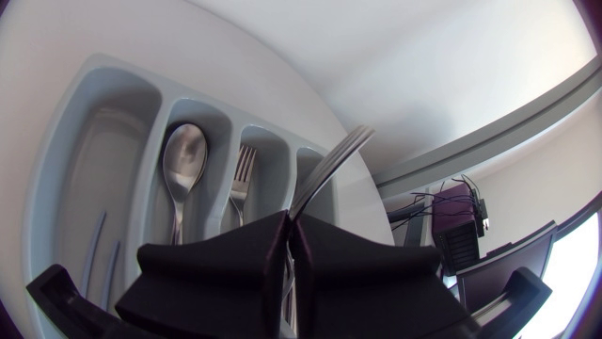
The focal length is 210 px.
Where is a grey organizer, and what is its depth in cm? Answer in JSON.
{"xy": [128, 118], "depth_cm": 15.5}
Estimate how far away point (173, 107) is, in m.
0.147
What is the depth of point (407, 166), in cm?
43.6
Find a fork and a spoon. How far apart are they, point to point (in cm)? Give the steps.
Fork: at (239, 191), depth: about 21.6 cm
Spoon: at (184, 153), depth: about 17.3 cm
Difference in the image plane: about 5.5 cm
Depth difference = 21.6 - 17.3 = 4.3 cm
Total distance = sqrt(difference in the image plane^2 + depth difference^2) = sqrt(5.5^2 + 4.3^2) = 7.0 cm
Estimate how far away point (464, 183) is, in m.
0.717
